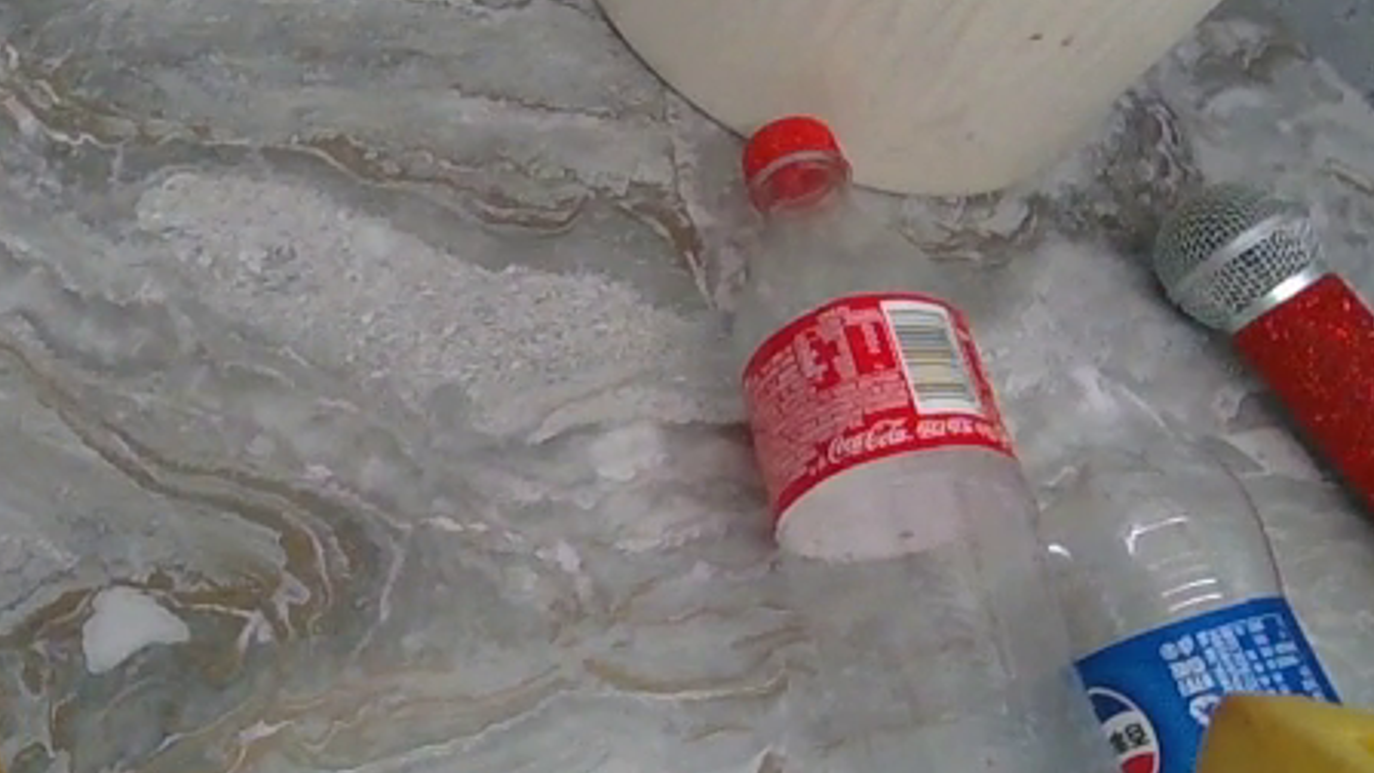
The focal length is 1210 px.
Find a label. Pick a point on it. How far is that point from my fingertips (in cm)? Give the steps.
Where the fingertips would meet: at (590, 770), depth ~ 9.3 cm
Label: at (1154, 685), depth ~ 27.9 cm
Ahead = object depth - fingertip depth = 27.9 - 9.3 = 18.6 cm
Right of the fingertips ~ 13.5 cm
Down from the fingertips ~ 5.1 cm
Straight-line distance = sqrt(ahead**2 + right**2 + down**2) = sqrt(18.6**2 + 13.5**2 + 5.1**2) = 23.5 cm
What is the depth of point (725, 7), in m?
0.377
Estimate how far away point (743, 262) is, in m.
0.379
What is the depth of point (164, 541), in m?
0.275
